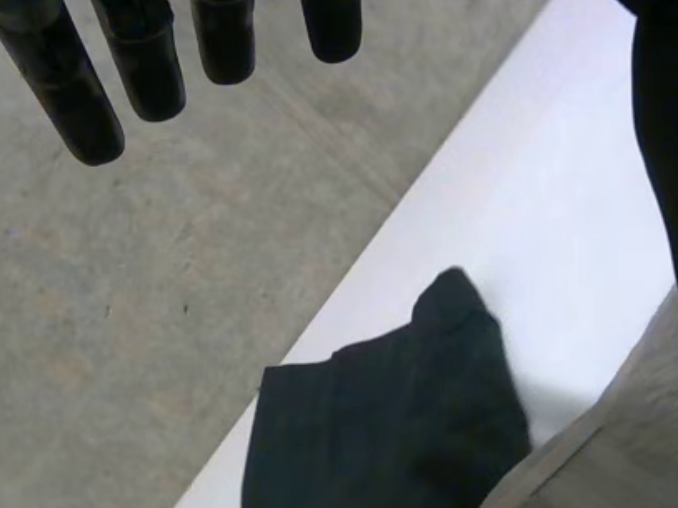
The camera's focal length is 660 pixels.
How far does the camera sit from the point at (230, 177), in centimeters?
59.7 cm from the camera.
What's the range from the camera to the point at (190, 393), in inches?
Around 23.0 in.
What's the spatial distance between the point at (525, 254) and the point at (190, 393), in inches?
13.6 in or so.
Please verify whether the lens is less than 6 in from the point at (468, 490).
no
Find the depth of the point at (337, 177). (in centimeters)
That's 63.0 cm.
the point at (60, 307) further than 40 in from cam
no
